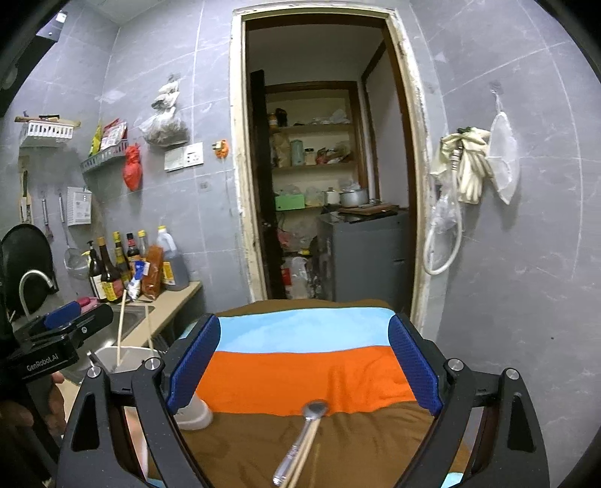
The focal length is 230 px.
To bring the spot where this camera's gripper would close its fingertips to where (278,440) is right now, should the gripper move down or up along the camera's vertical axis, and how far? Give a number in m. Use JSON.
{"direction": "down", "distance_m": 0.227}

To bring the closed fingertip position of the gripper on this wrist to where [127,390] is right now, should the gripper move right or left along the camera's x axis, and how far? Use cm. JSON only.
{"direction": "left", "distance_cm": 6.3}

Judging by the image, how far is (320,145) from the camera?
2024 mm

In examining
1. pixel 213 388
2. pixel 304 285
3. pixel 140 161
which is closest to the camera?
pixel 213 388

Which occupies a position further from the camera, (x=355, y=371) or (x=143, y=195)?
(x=143, y=195)

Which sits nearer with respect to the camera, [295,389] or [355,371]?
[295,389]

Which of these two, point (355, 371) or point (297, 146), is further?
point (297, 146)

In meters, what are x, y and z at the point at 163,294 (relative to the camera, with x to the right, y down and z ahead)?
(-0.538, 0.160, 0.771)

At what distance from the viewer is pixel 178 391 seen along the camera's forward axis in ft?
0.203

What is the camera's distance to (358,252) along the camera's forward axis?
1245 mm

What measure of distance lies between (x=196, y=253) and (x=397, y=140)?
53.33 inches

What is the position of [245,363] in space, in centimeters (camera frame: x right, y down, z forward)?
(-11.1, 21.7, 40.7)

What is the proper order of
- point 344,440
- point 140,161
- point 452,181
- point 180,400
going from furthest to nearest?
1. point 140,161
2. point 452,181
3. point 344,440
4. point 180,400

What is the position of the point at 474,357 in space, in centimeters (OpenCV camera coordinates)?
(67.1, 40.8, 64.3)

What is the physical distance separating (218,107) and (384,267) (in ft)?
3.850

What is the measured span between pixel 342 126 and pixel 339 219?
1.159 meters

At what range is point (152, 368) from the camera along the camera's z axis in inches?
2.50

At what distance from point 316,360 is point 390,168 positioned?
1.500 meters

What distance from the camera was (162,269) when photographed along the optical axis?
2.501 feet

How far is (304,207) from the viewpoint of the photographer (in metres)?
2.010

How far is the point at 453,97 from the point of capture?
599 mm

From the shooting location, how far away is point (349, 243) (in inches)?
48.27

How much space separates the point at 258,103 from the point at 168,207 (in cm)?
113.5

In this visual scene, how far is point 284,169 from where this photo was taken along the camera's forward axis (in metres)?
2.006

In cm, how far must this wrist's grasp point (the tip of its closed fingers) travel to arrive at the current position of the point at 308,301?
50.2

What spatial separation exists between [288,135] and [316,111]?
0.378 meters

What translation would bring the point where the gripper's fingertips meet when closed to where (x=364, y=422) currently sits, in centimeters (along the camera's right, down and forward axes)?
(9.0, 21.3, 13.5)
